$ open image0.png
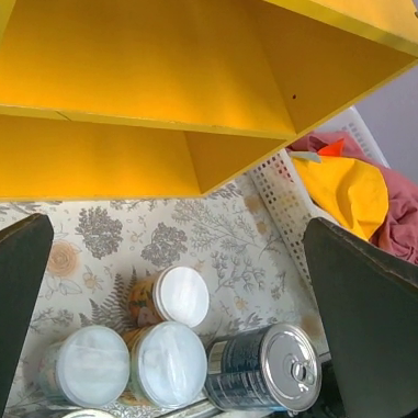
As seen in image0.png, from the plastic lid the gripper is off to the right.
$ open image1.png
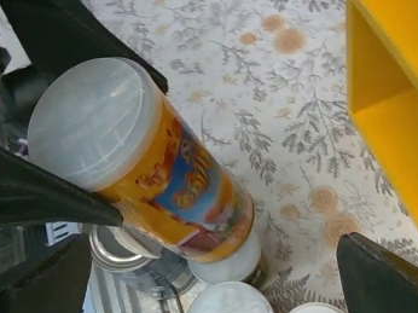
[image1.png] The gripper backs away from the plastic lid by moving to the right.
